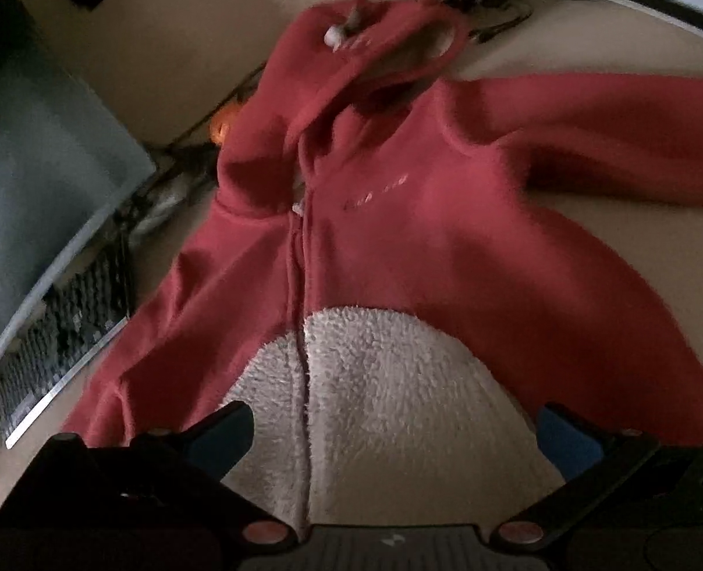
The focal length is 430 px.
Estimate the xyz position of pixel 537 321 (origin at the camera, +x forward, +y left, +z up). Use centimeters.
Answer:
(17.9, -8.1, -1.5)

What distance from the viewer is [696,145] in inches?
7.20

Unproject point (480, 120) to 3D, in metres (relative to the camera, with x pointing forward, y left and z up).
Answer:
(0.275, -0.085, 0.114)

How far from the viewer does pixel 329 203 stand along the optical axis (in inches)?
12.67

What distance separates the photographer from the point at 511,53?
0.33 m

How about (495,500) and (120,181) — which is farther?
(120,181)

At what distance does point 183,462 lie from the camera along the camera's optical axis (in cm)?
7.6

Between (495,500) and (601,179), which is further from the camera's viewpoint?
(601,179)

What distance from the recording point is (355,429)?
0.20 m

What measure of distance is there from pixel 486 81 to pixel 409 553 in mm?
331

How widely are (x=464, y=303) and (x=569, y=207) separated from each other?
85mm

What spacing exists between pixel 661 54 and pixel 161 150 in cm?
56.3

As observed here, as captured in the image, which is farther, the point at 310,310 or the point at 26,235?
the point at 26,235

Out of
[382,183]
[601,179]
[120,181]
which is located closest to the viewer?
[601,179]

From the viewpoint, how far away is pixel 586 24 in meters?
0.30

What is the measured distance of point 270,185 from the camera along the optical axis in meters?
0.38

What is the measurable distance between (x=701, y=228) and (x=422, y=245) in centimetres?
15.4

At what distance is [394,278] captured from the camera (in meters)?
0.24

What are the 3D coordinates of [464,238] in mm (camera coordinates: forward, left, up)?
(225, -59, 25)

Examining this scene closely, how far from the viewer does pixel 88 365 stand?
45.7 cm

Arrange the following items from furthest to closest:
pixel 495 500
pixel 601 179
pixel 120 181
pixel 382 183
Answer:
pixel 120 181 > pixel 382 183 > pixel 601 179 > pixel 495 500

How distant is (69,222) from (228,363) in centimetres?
34.6
